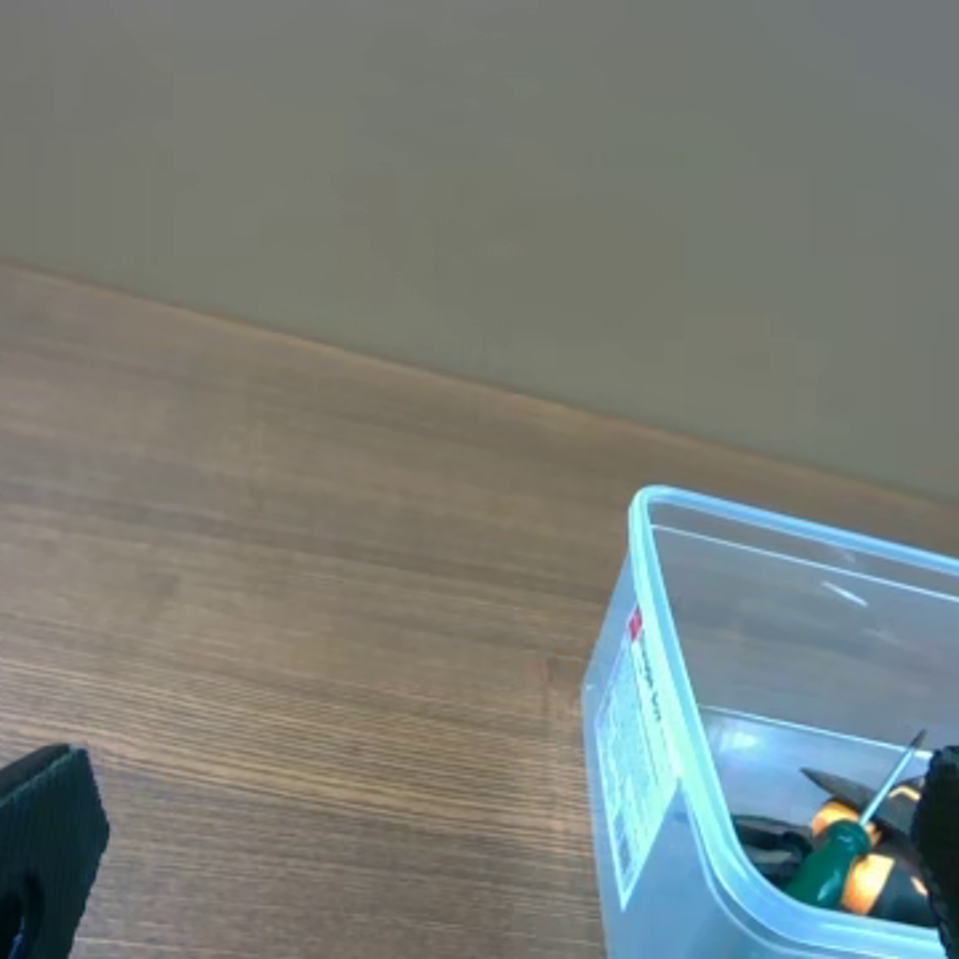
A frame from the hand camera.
What's the move from fingertips to the green-handled screwdriver, per gripper axis (centimetres)?
10.6cm to the right; 17.9cm down; 13.7cm forward
